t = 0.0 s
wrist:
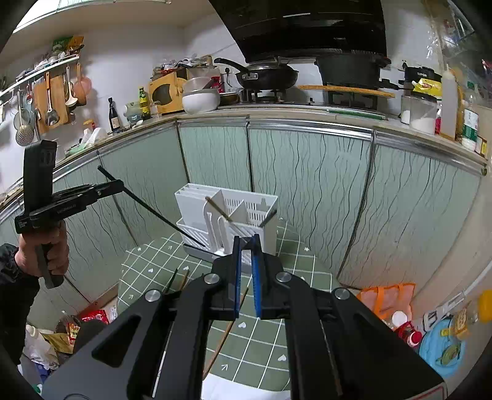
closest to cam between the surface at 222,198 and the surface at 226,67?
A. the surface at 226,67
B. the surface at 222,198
B
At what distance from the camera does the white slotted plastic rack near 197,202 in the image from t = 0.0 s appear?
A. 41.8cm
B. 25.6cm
A
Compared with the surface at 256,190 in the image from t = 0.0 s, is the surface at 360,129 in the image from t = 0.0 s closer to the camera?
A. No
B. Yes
B
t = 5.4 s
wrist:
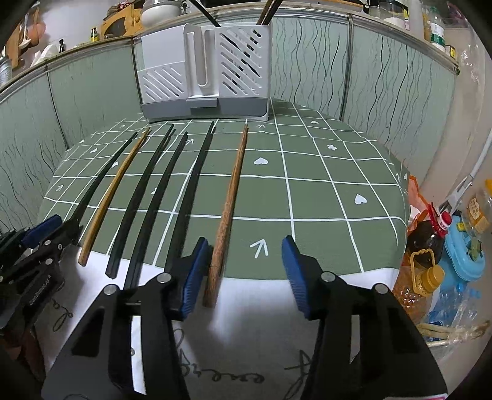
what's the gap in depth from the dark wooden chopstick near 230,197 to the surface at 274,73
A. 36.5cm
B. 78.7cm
A
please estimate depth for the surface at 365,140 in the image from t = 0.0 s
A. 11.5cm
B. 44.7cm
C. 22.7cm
B
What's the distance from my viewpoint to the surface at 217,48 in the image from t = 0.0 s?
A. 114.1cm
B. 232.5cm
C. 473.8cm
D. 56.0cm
A
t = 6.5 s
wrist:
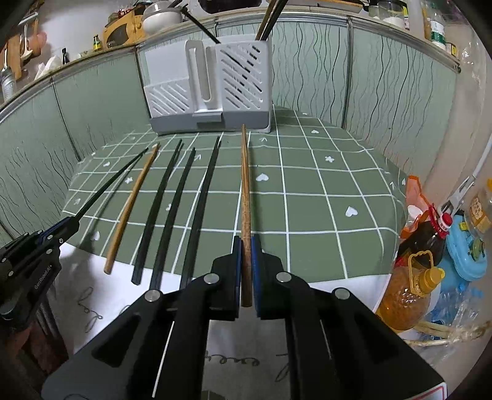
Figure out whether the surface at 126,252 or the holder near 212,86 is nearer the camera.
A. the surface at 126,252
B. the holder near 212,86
A
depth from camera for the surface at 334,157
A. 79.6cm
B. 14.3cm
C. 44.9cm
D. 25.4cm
D
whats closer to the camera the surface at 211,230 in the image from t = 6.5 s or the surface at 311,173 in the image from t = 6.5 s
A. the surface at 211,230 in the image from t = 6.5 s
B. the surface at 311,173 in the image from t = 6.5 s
A
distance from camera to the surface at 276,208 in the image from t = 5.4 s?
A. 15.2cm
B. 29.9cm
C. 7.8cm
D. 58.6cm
A
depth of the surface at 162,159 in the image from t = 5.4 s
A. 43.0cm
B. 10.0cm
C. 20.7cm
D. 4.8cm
C
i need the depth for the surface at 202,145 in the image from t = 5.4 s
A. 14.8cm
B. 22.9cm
B
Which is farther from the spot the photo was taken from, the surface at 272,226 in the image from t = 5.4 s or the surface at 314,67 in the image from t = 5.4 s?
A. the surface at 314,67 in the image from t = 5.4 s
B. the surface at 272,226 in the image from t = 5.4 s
A
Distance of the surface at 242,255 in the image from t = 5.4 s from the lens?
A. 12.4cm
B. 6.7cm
A
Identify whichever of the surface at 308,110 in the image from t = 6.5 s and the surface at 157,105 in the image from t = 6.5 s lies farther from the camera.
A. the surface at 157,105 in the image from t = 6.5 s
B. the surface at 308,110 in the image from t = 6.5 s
B
